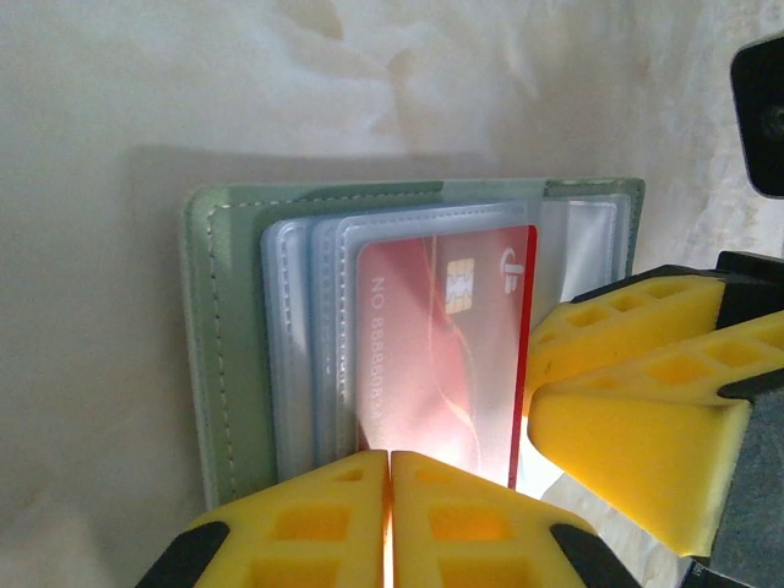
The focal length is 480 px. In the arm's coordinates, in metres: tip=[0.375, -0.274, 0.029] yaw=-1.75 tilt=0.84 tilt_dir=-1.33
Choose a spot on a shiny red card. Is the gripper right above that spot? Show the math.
Shiny red card: pixel (441, 369)
Where the gripper would land: (344, 452)
Offset right in the picture: about 0.014 m
Offset up in the picture: about 0.020 m
Picture right, in the arm's axes = (cos(yaw), sin(yaw)) = (cos(-1.75), sin(-1.75)) = (-0.178, -0.984)
Picture up, in the arm's axes = (-sin(yaw), cos(yaw)) = (0.984, -0.178)
Move = offset right * picture right + offset up * picture up = 0.014 * (-0.178, -0.984) + 0.020 * (0.984, -0.178) = (0.017, -0.017) m
New position = tip + move = (0.375, -0.274) + (0.017, -0.017) = (0.392, -0.291) m
Distance to move = sqrt(0.017^2 + (-0.017)^2) = 0.024 m
Lined up (within 0.02 m)? 0.024 >= 0.02, so no
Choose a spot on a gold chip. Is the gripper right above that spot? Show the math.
Gold chip: pixel (462, 286)
Where the gripper would land: (344, 452)
Offset right in the picture: about 0.018 m
Offset up in the picture: about 0.036 m
Picture right, in the arm's axes = (cos(yaw), sin(yaw)) = (cos(-1.75), sin(-1.75)) = (-0.178, -0.984)
Picture up, in the arm's axes = (-sin(yaw), cos(yaw)) = (0.984, -0.178)
Move = offset right * picture right + offset up * picture up = 0.018 * (-0.178, -0.984) + 0.036 * (0.984, -0.178) = (0.032, -0.024) m
New position = tip + move = (0.375, -0.274) + (0.032, -0.024) = (0.407, -0.298) m
Distance to move = sqrt(0.032^2 + (-0.024)^2) = 0.040 m
Lined up (within 0.02 m)? 0.040 >= 0.02, so no
